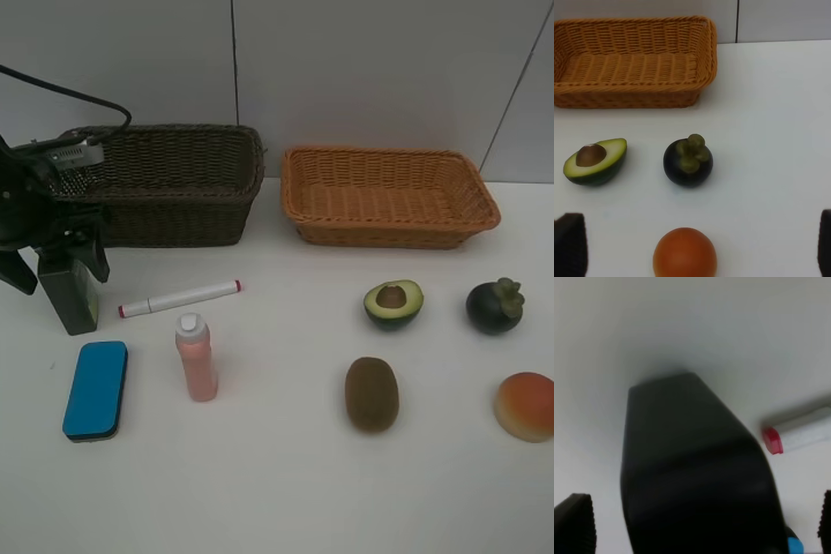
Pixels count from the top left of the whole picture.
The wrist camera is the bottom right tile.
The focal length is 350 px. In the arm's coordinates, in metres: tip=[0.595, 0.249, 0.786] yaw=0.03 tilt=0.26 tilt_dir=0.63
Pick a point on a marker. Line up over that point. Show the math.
Marker: at (822, 424)
Going straight down, the gripper lands at: (679, 447)
Offset right in the picture ≈ 0.070 m
Offset up in the picture ≈ 0.012 m
Picture right, in the arm's axes = (cos(yaw), sin(yaw)) = (cos(0.03), sin(0.03)) = (1.000, 0.030)
Picture up, in the arm's axes = (-sin(yaw), cos(yaw)) = (-0.030, 1.000)
Move = offset right · picture right + offset up · picture up = 0.070 · (1.000, 0.030) + 0.012 · (-0.030, 1.000) = (0.070, 0.014) m
Target = tip + move = (0.595, 0.249) + (0.070, 0.014) = (0.665, 0.263) m
Distance to move = √(0.070² + 0.014²) = 0.071 m
Already lined up (within 0.02 m)? 0.071 ≥ 0.02, so no
